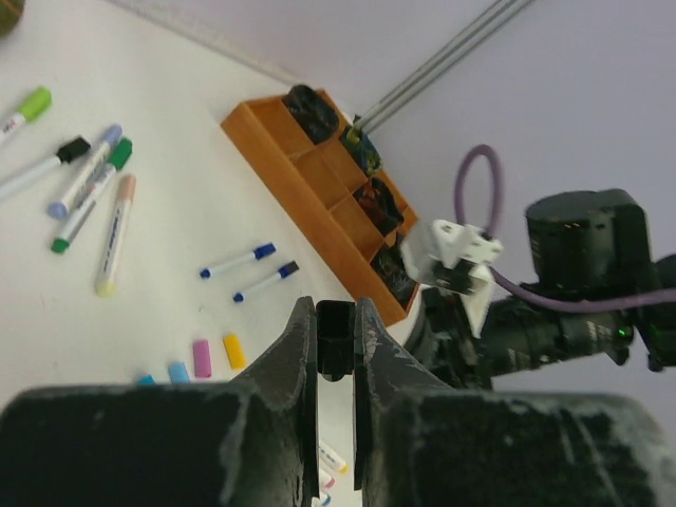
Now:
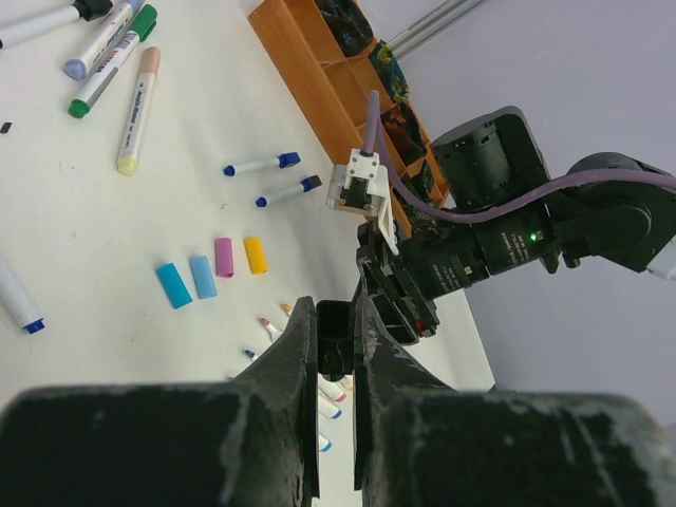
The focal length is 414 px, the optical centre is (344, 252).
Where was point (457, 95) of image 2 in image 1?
[432, 158]
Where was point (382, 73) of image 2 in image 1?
[353, 152]
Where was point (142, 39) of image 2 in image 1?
[118, 170]
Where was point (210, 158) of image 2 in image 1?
[186, 265]
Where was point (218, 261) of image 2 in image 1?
[196, 363]
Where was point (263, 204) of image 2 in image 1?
[240, 299]
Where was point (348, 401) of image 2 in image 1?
[337, 486]
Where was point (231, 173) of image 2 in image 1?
[207, 275]
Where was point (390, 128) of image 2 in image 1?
[364, 204]
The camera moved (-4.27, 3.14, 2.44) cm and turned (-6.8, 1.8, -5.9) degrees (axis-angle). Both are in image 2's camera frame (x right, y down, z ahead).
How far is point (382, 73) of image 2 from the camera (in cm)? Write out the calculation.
Match in image 1: (353, 152)
Lens distortion: small
Without the rotation = (353, 152) rotated by (6.8, -1.8, 5.9) degrees = (353, 99)
Parallax in x = 353 - 382 = -29 px
Pixels from centre = 353 - 344 = 9 px
Depth = (focal length * move right - pixels from centre * move ahead) / parallax = (414 * (-4.27) - 9 * 2.44) / (-29) = (-1767.78 - 21.96) / (-29) = -1789.74 / (-29) = 61.7 cm
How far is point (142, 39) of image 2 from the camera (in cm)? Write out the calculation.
Match in image 1: (118, 170)
Lens distortion: small
Without the rotation = (118, 170) rotated by (6.8, -1.8, 5.9) degrees = (105, 90)
Parallax in y = 90 - 39 = 51 px
Pixels from centre = 90 - 252 = -162 px
Depth = (focal length * move down - pixels from centre * move ahead) / parallax = (414 * 3.14 - (-162) * 2.44) / 51 = (1299.96 - (-395.28)) / 51 = 1695.24 / 51 = 33.2 cm
